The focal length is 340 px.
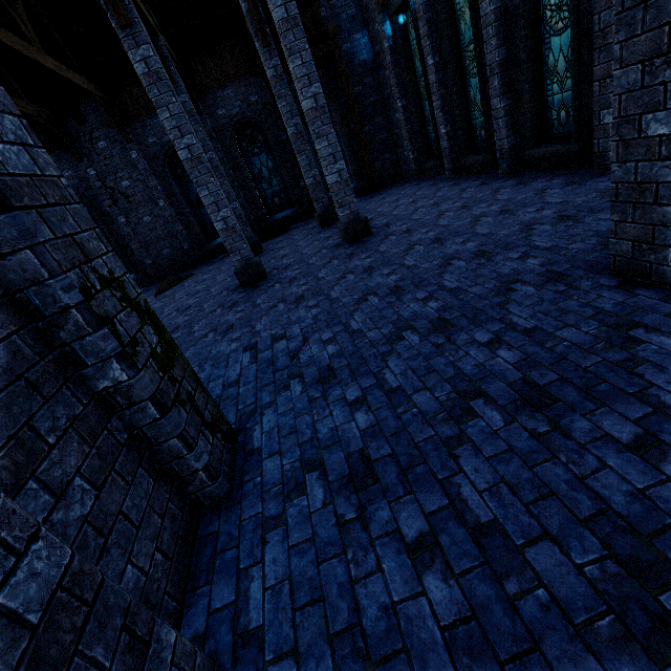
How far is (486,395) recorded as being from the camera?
2.84 metres

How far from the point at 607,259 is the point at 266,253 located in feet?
33.5

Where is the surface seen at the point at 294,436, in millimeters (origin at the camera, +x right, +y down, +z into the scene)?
(-401, 979, 3246)

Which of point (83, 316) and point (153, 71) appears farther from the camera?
point (153, 71)

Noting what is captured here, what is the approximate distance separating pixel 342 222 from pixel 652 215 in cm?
682

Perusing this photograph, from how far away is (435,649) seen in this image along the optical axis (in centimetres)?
161

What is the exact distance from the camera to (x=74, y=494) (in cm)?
178

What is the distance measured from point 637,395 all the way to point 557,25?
335 inches

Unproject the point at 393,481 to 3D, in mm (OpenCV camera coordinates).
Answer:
(425, 1069, 2451)

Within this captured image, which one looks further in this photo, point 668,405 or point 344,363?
point 344,363

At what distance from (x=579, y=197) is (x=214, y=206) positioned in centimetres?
755

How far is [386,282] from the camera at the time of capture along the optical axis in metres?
5.77

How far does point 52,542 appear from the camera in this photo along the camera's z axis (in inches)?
50.2

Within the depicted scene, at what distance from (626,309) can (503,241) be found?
2.70 metres

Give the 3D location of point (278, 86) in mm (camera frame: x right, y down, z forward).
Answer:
(-1807, -7874, 10609)

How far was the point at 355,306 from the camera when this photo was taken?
211 inches

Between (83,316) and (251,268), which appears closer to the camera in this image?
(83,316)

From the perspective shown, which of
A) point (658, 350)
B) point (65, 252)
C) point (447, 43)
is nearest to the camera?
point (65, 252)

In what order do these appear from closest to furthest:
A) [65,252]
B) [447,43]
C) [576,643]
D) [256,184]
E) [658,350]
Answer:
[576,643], [65,252], [658,350], [447,43], [256,184]

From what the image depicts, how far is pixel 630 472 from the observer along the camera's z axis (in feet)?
6.43

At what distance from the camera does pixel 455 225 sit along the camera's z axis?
7109 millimetres

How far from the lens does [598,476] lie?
2.00 metres

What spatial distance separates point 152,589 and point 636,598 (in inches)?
99.8
